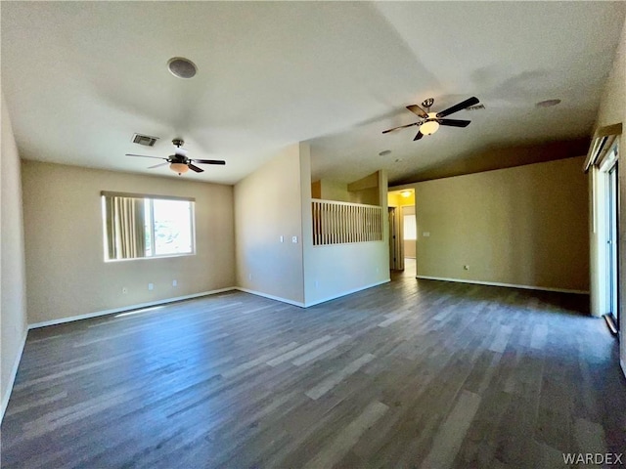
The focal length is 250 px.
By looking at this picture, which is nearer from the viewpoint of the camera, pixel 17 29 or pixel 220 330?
pixel 17 29

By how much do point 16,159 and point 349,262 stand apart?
5.45m

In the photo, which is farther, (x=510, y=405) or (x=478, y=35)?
(x=478, y=35)

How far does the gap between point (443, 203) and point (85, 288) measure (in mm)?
7954

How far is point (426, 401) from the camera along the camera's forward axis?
198 centimetres

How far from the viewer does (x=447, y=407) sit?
1.90 metres

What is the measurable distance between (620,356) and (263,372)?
3.44 m

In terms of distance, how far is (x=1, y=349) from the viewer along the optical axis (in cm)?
210

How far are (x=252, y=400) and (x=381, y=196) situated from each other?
5733 mm

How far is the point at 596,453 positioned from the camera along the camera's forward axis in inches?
58.3

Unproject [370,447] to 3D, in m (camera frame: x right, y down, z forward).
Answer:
(0.35, 1.31, 1.57)

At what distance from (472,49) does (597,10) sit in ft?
2.81

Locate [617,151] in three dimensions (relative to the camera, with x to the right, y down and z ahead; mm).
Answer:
(3348, -908, 2789)

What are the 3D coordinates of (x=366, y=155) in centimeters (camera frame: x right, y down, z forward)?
(121, -179, 576)

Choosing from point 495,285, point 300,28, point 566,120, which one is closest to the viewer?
point 300,28

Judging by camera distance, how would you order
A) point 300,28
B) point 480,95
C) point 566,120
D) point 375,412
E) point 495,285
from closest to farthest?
point 375,412
point 300,28
point 480,95
point 566,120
point 495,285

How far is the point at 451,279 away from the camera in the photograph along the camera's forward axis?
6.65 meters

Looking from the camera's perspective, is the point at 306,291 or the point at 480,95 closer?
the point at 480,95

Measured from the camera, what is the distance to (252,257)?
5.80 m

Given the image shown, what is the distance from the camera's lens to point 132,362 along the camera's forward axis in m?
2.74

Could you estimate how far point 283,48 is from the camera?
7.79 ft

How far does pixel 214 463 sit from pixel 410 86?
4.08 metres

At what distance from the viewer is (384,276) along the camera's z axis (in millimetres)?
6738
